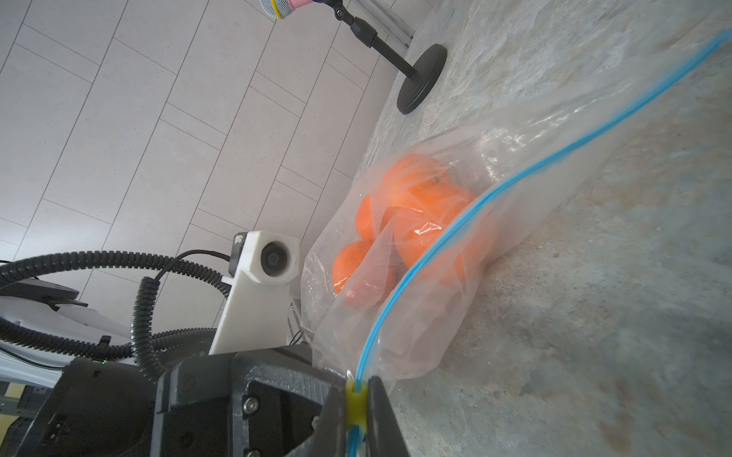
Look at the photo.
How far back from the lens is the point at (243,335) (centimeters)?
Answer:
approx. 17.0 centimeters
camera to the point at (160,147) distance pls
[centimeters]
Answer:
approx. 57.6 centimeters
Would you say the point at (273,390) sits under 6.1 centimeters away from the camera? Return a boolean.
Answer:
false
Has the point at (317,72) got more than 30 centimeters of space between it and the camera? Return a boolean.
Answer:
true
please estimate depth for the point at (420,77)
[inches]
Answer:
approx. 18.1 inches
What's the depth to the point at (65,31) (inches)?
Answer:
approx. 19.7 inches
